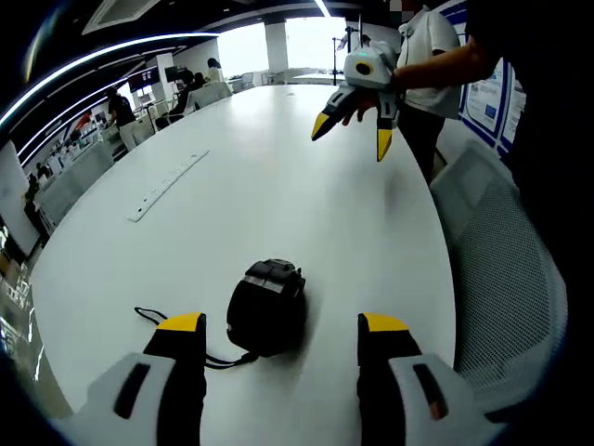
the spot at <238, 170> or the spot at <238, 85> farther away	The spot at <238, 85>
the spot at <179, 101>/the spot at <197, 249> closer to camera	The spot at <197, 249>
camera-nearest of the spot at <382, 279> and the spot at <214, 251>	The spot at <382, 279>
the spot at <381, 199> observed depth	32 centimetres
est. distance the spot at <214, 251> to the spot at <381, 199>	29 centimetres
